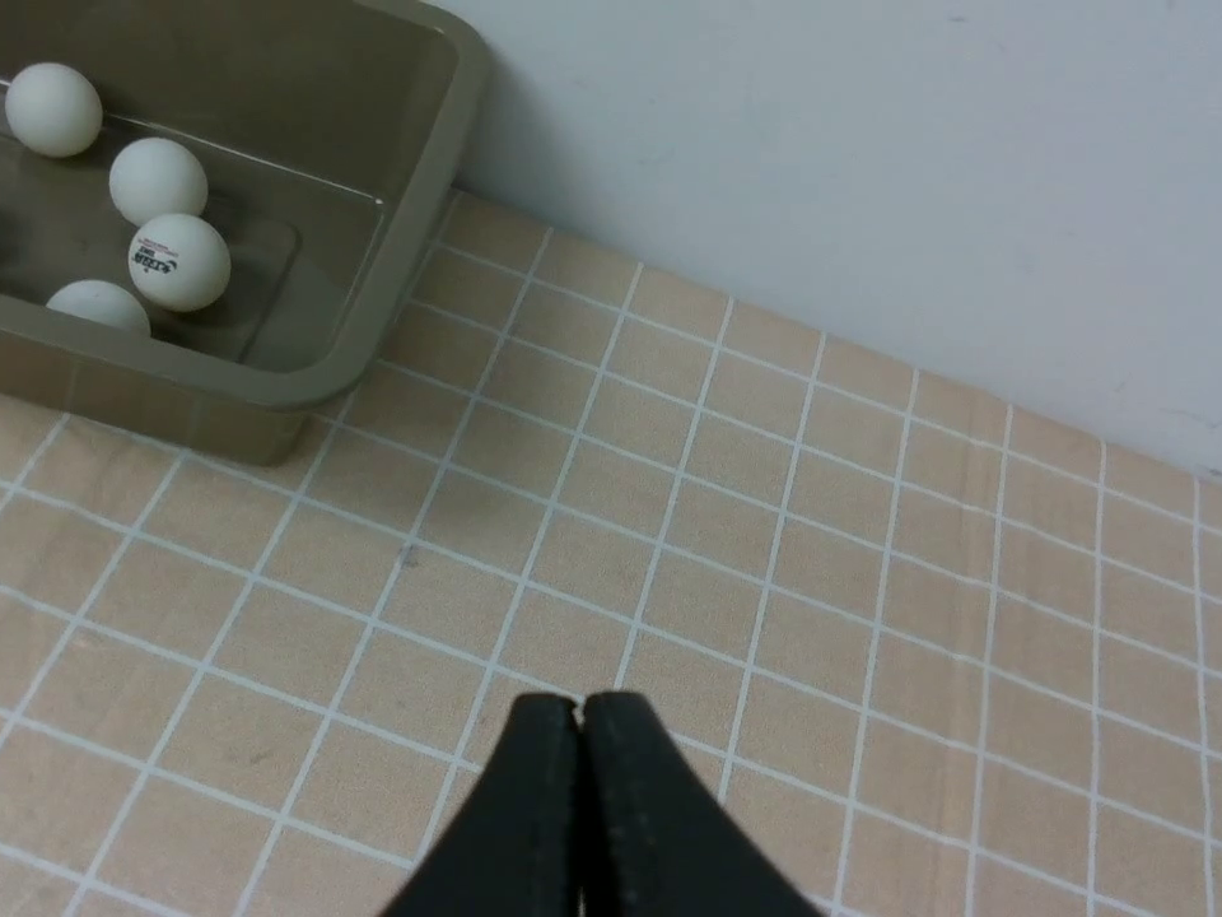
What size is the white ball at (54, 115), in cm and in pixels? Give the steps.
Physical size ≈ 3.9 cm
Endpoints: (54, 63), (54, 157)
Apparent size = 157 - 63 = 94 px
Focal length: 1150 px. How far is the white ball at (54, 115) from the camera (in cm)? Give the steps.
Distance = focal length × physical size / apparent size = 1150 × 3.9 / 94 = 47.7 cm
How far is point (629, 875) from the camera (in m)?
0.082
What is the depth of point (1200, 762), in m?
0.471
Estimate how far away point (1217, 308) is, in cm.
49.3
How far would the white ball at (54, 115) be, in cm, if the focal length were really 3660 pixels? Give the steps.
Distance = focal length × physical size / apparent size = 3660 × 3.9 / 94 = 151.9 cm
